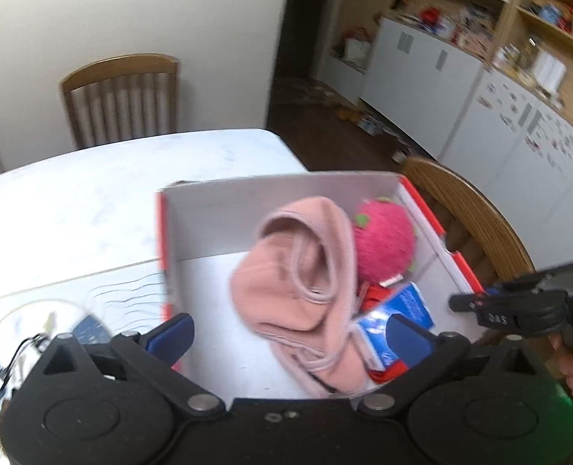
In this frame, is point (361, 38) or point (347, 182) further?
point (361, 38)

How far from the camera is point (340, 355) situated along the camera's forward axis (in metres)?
0.237

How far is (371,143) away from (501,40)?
1.307 meters

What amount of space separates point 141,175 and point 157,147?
82mm

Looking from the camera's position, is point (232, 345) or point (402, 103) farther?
point (402, 103)

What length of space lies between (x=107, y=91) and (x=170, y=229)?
0.965 metres

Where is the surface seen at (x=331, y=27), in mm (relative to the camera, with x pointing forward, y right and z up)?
(2391, 424, 2010)

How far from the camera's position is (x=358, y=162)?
196.3 cm

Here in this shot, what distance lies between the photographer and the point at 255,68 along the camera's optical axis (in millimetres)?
1129

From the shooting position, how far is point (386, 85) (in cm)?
205.7

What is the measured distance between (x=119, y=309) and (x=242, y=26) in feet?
3.687

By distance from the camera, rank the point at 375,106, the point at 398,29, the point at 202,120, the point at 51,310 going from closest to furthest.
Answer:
the point at 51,310 → the point at 202,120 → the point at 398,29 → the point at 375,106

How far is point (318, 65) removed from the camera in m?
2.702

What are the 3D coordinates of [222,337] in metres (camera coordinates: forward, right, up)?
(0.285, -0.066, -0.106)

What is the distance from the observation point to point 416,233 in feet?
1.042

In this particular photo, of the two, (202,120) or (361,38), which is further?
(361,38)

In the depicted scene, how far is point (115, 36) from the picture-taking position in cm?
77.2

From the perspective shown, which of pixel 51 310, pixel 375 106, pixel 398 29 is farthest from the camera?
pixel 375 106

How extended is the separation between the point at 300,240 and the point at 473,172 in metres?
1.753

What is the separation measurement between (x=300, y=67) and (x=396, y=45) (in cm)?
120.2

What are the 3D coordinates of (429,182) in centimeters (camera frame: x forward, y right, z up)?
(56.9, 29.7, 10.7)

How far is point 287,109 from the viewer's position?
237.3 centimetres

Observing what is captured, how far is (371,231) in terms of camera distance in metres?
0.287
